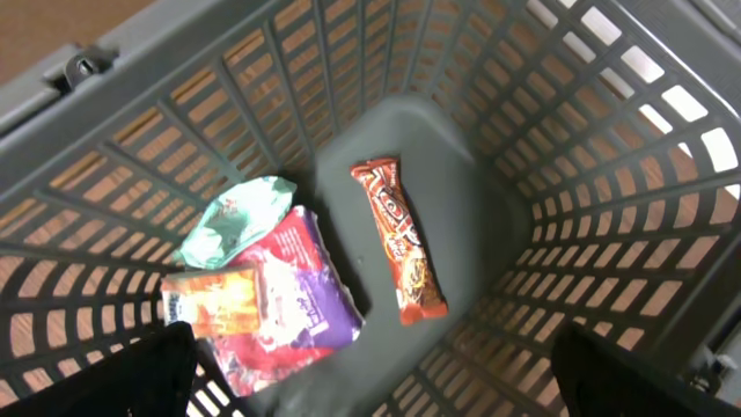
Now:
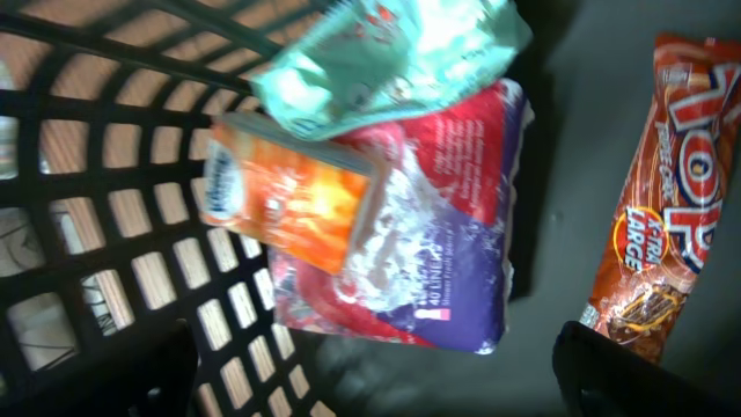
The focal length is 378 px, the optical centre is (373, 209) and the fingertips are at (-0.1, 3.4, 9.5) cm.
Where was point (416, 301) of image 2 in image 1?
[307, 325]
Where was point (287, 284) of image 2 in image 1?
[233, 364]
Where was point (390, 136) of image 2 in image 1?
[255, 250]
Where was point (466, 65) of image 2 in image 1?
[274, 206]
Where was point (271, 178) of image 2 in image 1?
[205, 293]
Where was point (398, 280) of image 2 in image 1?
[292, 319]
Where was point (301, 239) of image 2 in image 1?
[232, 318]
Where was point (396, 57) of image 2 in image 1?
[243, 216]
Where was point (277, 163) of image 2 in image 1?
[205, 284]
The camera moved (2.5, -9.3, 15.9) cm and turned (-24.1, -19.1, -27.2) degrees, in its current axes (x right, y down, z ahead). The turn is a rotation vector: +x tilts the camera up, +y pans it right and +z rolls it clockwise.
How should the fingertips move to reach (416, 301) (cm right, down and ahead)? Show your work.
Match in image 1: (307, 325)
Lens distortion: small
Corrected for the turn = (307, 325) rotated by (24.1, 19.1, 27.2) degrees = (425, 155)
Disparity in y = 155 − 301 = -146 px
Pixels from centre = 155 − 209 = -54 px
Depth = (focal length × move down − pixels from centre × move ahead) ÷ disparity = (378 × (-9.3) − (-54) × 15.9) ÷ (-146) = (-3515.4 − (-858.6)) ÷ (-146) = -2656.8 ÷ (-146) = 18.2 cm
Right of the camera = (x − centre x) × depth ÷ focal length = (416 − 373) × 18.2 ÷ 378 = 2.1 cm
Down from the camera = (y − centre y) × depth ÷ focal length = (301 − 209) × 18.2 ÷ 378 = 4.4 cm
Offset = (right, down, depth) − fingertips = (2.1, 4.4, 18.2) − (-0.1, 3.4, 9.5) = (2.2, 1.0, 8.7) cm
Between the fingers? no
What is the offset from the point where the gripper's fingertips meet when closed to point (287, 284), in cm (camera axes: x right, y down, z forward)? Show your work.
Match in image 1: (233, 364)
Lens distortion: small
Corrected for the turn = (233, 364) rotated by (24.1, 19.1, 27.2) degrees = (353, 154)
Disparity in y = 154 − 284 = -130 px
Pixels from centre = 154 − 209 = -55 px
Depth = (focal length × move down − pixels from centre × move ahead) ÷ disparity = (378 × (-9.3) − (-55) × 15.9) ÷ (-130) = (-3515.4 − (-874.5)) ÷ (-130) = -2640.9 ÷ (-130) = 20.3 cm
Right of the camera = (x − centre x) × depth ÷ focal length = (287 − 373) × 20.3 ÷ 378 = -4.6 cm
Down from the camera = (y − centre y) × depth ÷ focal length = (284 − 209) × 20.3 ÷ 378 = 4.0 cm
Offset = (right, down, depth) − fingertips = (-4.6, 4.0, 20.3) − (-0.1, 3.4, 9.5) = (-4.5, 0.6, 10.8) cm
Between the fingers? no
